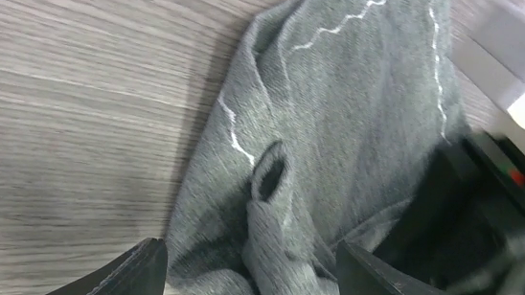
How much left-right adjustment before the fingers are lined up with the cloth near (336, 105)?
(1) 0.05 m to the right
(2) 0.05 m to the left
(1)
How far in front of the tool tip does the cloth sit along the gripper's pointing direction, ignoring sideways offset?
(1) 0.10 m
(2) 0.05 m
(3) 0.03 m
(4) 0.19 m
(1)
